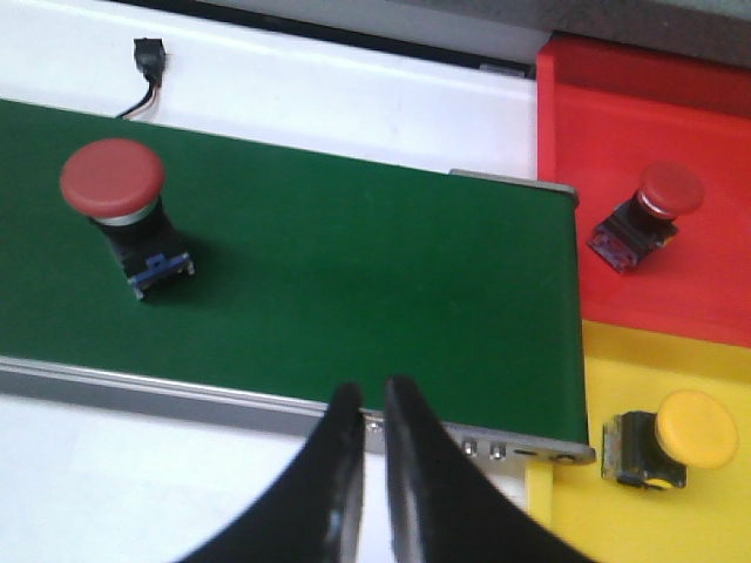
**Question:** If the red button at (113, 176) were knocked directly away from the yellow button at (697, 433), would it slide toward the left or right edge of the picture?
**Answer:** left

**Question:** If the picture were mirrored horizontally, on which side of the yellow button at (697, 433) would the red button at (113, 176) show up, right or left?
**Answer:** right

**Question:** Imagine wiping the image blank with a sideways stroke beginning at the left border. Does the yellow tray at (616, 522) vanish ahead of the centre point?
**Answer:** no

